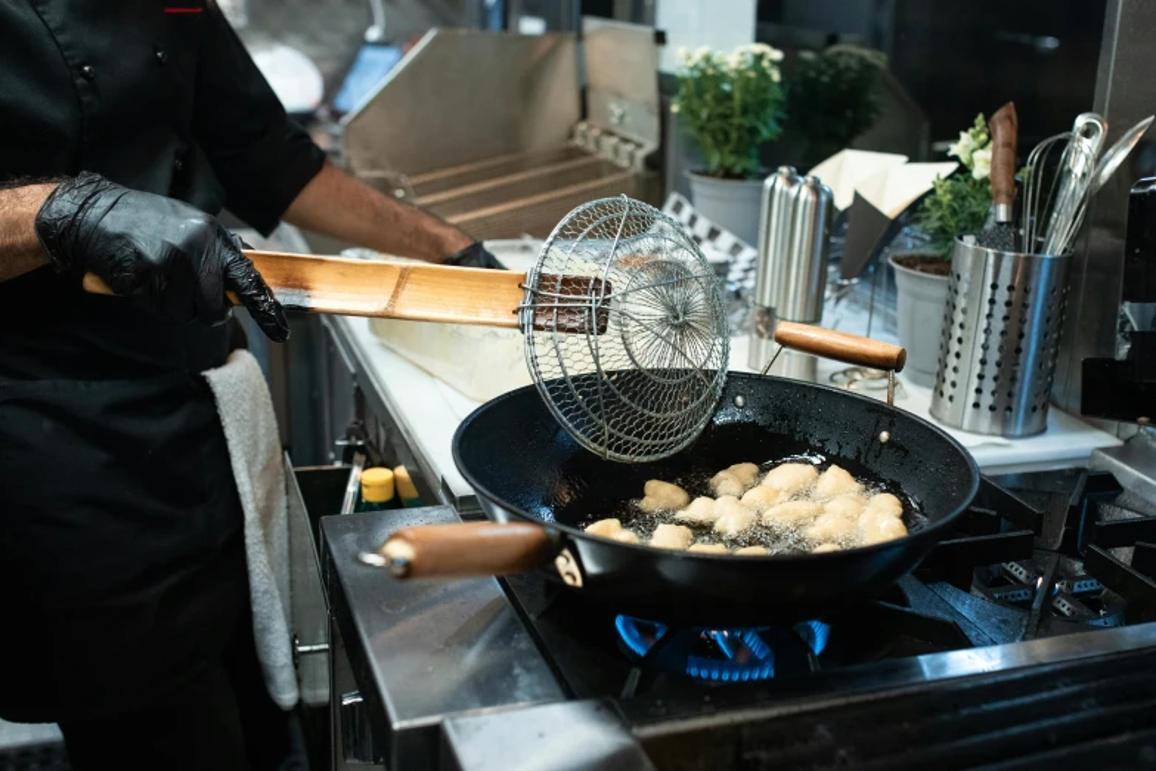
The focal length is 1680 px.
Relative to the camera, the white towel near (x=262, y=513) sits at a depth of 141.1 centimeters.
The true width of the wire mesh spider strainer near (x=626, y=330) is 17.6 centimeters.
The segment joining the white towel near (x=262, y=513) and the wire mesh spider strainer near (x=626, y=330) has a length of 45.6 centimeters.
